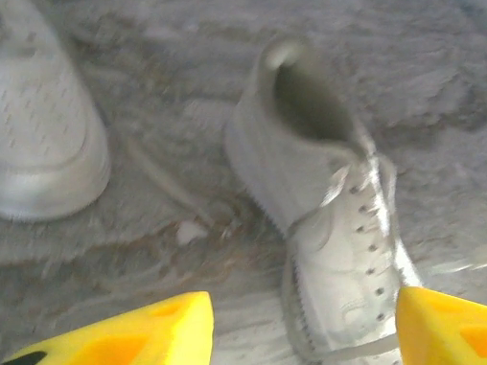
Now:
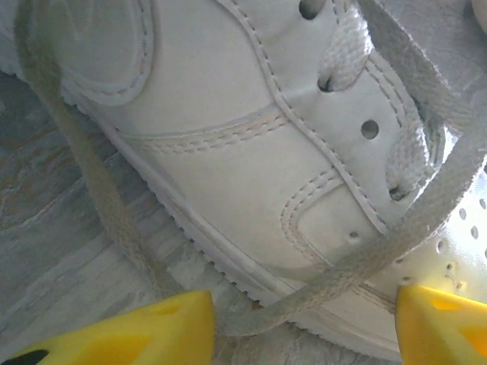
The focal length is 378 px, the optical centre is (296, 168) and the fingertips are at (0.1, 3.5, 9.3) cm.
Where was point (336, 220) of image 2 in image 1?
[359, 318]
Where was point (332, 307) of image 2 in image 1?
out of view
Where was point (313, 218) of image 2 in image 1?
[351, 314]
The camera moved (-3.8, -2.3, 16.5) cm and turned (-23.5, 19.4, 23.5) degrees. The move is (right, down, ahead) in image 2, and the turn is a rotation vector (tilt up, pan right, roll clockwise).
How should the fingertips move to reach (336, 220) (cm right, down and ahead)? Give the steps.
Same point in image 1: (359, 318)
Lens distortion: small
With the camera's turn undone = (359, 318) rotated by (23.5, -19.4, -23.5) degrees = (252, 149)
Shift in x = 252 − 336 = -84 px
Pixels from centre = 252 − 296 = -44 px
Depth = (focal length × move right − pixels from centre × move ahead) / shift = (378 × (-3.8) − (-44) × 16.5) / (-84) = (-1436.4 − (-726)) / (-84) = -710.4 / (-84) = 8.5 cm
Right of the camera = (x − centre x) × depth / focal length = (336 − 296) × 8.5 / 378 = 0.9 cm
Down from the camera = (y − centre y) × depth / focal length = (220 − 168) × 8.5 / 378 = 1.2 cm
Offset = (right, down, depth) − fingertips = (0.9, 1.2, 8.5) − (0.1, 3.5, 9.3) = (0.8, -2.3, -0.8) cm
Between the fingers? no
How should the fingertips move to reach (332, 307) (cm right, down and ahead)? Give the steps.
Same point in image 1: out of view, so can't triangulate
Depth ≈ 10.1 cm
Right of the camera = (x − centre x) × depth / focal length = (332 − 296) × 10.1 / 378 = 1.0 cm
Down from the camera = (y − centre y) × depth / focal length = (307 − 168) × 10.1 / 378 = 3.7 cm
Offset = (right, down, depth) − fingertips = (1.0, 3.7, 10.1) − (0.1, 3.5, 9.3) = (0.9, 0.2, 0.8) cm
Between the fingers? maybe
